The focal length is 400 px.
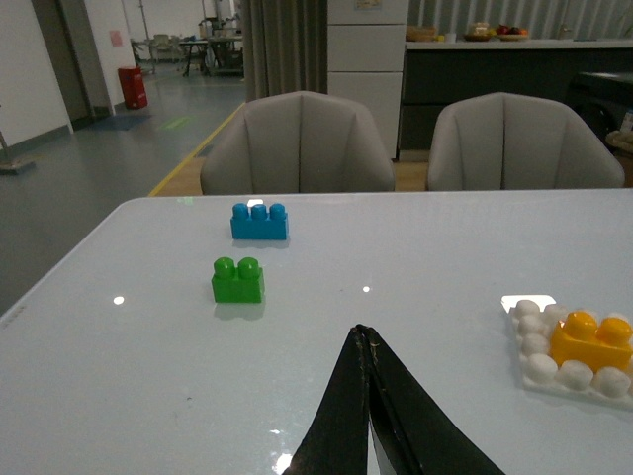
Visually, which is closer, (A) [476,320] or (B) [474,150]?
(A) [476,320]

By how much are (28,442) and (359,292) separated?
0.40 meters

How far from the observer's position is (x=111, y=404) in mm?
404

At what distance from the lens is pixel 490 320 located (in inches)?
19.88

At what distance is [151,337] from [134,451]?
154 millimetres

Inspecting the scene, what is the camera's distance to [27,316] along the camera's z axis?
0.53 metres

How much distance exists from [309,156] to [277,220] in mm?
443

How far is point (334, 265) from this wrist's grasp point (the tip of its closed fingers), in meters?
0.53

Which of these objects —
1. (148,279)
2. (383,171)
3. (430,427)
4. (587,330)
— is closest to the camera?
(430,427)

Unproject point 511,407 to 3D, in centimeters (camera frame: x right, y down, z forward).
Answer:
(19.3, 16.2, 38.8)

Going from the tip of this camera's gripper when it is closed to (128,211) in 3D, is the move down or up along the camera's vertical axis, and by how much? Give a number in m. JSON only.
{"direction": "up", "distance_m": 0.089}

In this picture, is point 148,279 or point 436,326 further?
point 148,279

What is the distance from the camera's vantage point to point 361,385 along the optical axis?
78 millimetres

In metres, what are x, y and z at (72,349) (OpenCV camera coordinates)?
(-0.295, 0.129, 0.475)

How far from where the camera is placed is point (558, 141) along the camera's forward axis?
40.78 inches

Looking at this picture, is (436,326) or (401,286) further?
(401,286)

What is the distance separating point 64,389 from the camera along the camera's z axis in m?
0.42

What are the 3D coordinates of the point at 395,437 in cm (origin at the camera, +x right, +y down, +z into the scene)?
(1.3, 3.2, 6.5)

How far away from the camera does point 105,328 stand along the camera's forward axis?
0.51 m

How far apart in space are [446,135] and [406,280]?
57.6 centimetres

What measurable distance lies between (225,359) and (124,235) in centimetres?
41.2

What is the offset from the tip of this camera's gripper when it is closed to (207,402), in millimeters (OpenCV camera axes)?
(-121, 141, 301)

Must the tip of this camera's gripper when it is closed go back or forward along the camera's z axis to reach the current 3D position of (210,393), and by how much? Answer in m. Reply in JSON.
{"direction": "forward", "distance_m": 0.311}

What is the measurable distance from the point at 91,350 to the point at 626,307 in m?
0.69

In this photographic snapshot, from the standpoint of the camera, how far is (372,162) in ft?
3.22

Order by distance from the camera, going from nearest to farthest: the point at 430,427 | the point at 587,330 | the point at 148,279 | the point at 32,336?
the point at 430,427, the point at 587,330, the point at 32,336, the point at 148,279

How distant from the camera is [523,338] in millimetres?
454
